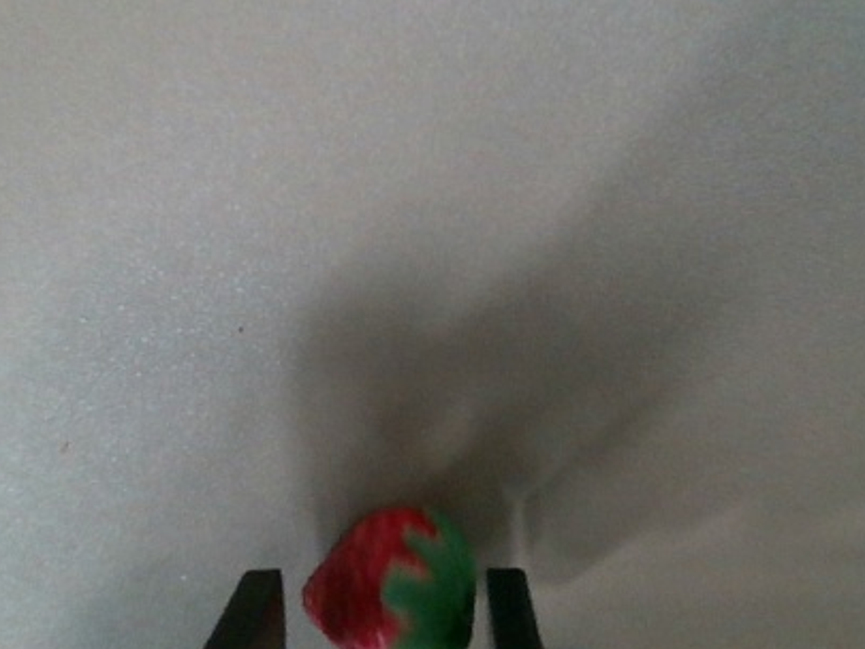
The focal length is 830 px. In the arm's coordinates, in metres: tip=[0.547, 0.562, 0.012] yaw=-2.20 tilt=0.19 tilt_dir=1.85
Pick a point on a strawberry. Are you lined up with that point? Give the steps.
Strawberry: at (387, 596)
Spot straight below the gripper: (384, 607)
Error right in the picture ≈ 0.002 m
Error up in the picture ≈ 0.010 m
Picture right, in the arm's axes = (cos(yaw), sin(yaw)) = (cos(-2.20), sin(-2.20)) = (-0.589, -0.808)
Picture up, in the arm's axes = (-sin(yaw), cos(yaw)) = (0.808, -0.589)
Move = error right × picture right + error up × picture up = 0.002 × (-0.589, -0.808) + 0.010 × (0.808, -0.589) = (0.007, -0.008) m
Target = tip + move = (0.547, 0.562) + (0.007, -0.008) = (0.554, 0.554) m
Length of the move = √(0.007² + (-0.008)²) = 0.011 m
Lined up (within 0.02 m)? 0.011 < 0.02, so yes
